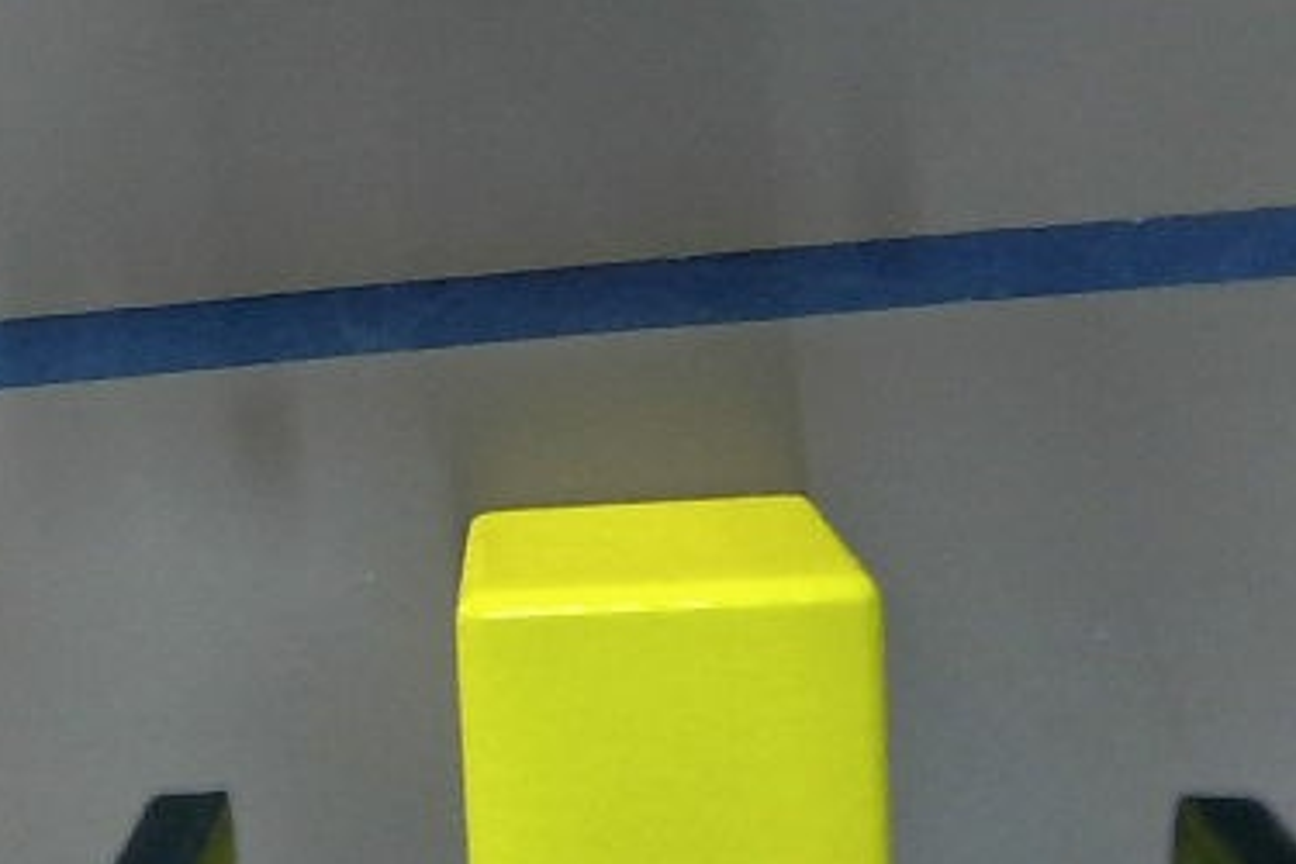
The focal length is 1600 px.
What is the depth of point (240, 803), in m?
0.235
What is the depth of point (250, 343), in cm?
22.8
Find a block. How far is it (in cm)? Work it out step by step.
Pixel: (672, 658)
Endpoints: (466, 754), (884, 732)
Apparent span = √((884 − 466)² + (754 − 732)²) = 419 px
Real span ≈ 4.9 cm
Distance from the camera = focal length × real span ÷ apparent span = 1600 × 4.9 ÷ 419 = 18.7 cm
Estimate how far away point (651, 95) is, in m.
0.226
